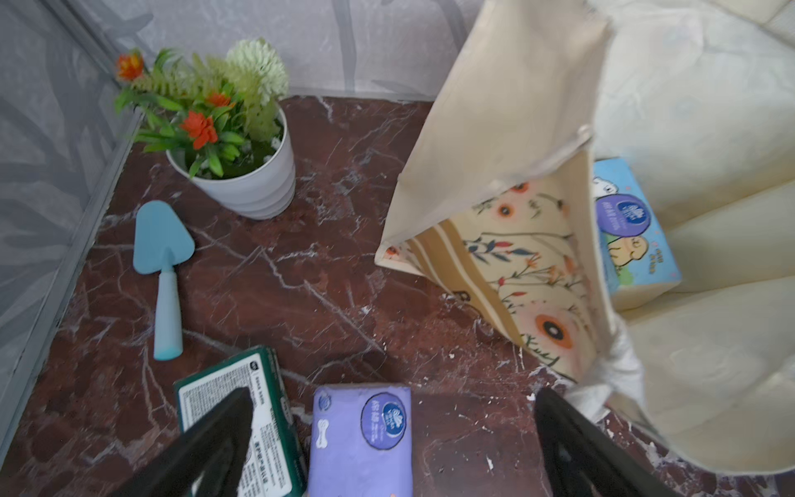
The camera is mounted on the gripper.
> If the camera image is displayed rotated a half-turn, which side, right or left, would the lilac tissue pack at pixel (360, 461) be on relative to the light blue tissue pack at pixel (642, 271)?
right
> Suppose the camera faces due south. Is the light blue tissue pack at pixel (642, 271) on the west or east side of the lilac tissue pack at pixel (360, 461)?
west
